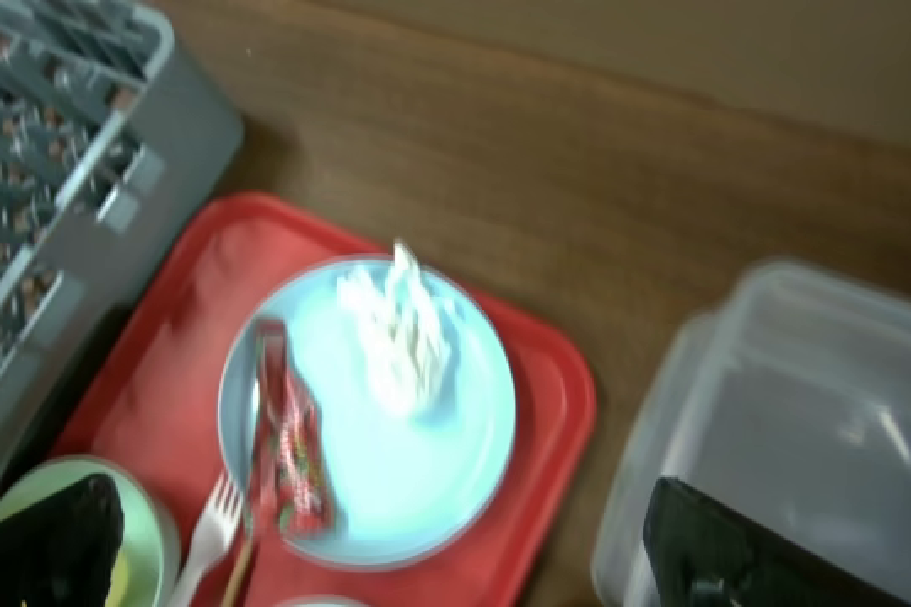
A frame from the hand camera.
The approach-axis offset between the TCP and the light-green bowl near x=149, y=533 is 15.4 cm.
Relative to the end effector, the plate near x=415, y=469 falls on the right.
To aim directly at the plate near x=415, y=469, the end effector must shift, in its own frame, down.
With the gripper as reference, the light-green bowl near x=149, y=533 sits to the left.
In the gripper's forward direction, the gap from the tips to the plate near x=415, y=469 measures 19.1 cm.
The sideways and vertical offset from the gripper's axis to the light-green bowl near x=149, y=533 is 13.4 cm to the left and 17.7 cm down.
